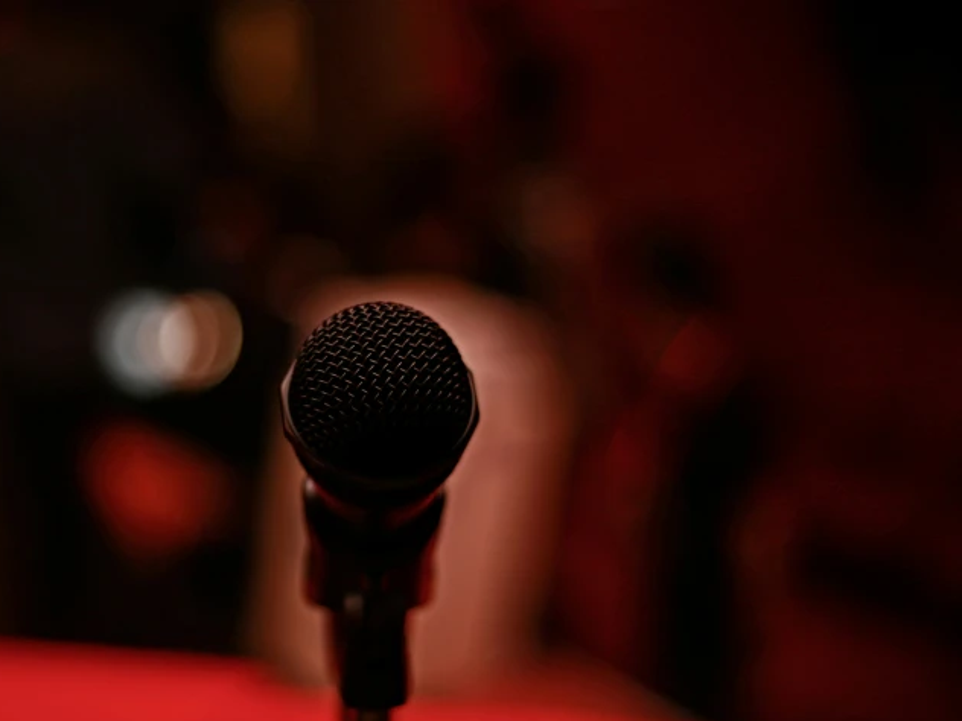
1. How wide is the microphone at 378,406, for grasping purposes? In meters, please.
About 0.052 m
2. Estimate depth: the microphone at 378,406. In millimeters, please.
About 378 mm
